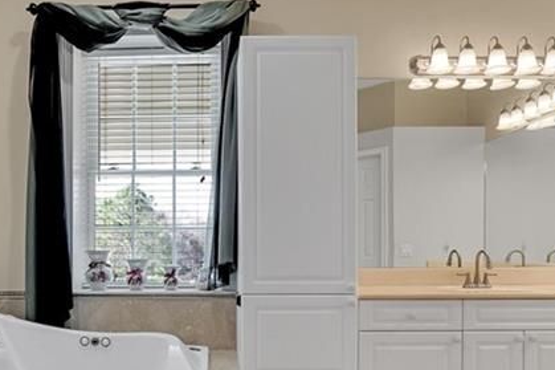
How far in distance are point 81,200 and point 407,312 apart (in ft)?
6.04

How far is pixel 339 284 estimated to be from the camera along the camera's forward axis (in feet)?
7.94

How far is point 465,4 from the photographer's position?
10.6ft

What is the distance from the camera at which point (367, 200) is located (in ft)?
9.56

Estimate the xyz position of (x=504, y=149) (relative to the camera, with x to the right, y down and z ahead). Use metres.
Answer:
(1.19, -0.15, 3.09)

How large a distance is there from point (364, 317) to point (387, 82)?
132 centimetres

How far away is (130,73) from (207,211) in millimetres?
897

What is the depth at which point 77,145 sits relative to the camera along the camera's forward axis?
2.93m

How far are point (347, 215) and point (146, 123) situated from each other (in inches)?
51.1

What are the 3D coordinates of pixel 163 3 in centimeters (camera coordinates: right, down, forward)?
(-64, -94, 299)

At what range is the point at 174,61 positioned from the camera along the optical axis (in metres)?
3.07

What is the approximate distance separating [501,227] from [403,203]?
550mm

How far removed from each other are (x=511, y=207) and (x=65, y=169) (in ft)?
7.93

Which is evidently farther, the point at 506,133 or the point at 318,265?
the point at 506,133

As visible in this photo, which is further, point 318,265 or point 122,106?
point 122,106

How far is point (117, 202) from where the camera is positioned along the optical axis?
9.68 ft

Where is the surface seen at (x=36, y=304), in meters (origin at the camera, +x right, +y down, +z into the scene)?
(-1.24, 0.61, 2.50)

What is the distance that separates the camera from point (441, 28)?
319cm

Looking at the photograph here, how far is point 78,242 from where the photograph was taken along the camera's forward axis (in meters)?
2.87

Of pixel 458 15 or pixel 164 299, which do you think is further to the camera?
pixel 458 15

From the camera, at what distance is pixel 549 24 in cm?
329
